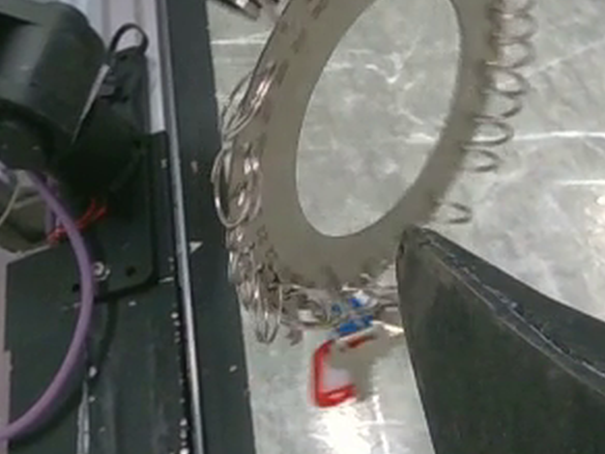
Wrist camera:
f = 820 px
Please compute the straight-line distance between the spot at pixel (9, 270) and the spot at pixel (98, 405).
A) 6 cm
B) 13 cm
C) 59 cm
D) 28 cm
B
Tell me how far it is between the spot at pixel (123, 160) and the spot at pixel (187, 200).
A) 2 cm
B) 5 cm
B
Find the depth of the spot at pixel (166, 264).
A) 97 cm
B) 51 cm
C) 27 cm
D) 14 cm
B
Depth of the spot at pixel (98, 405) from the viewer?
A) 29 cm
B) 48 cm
B
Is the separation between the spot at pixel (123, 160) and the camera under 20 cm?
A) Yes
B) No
B
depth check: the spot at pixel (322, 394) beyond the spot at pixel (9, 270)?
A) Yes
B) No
B
